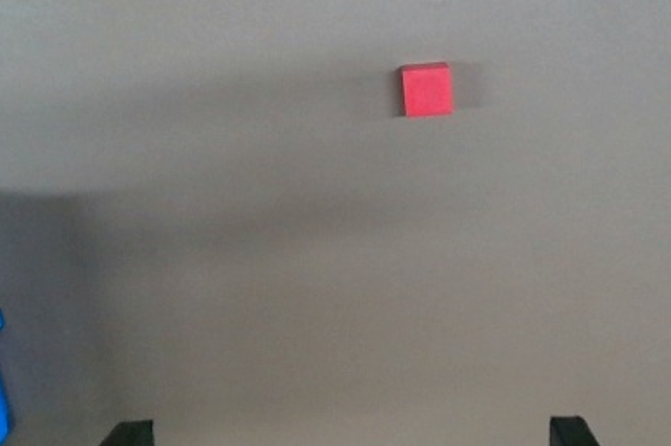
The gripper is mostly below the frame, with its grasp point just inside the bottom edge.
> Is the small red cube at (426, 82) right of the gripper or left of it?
It's right for the small red cube at (426, 82).
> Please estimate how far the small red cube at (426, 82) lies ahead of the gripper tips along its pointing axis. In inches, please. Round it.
About 14 in along the axis.
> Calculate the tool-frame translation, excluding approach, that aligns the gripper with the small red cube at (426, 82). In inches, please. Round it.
The gripper should go 1 in right and 4 in up.
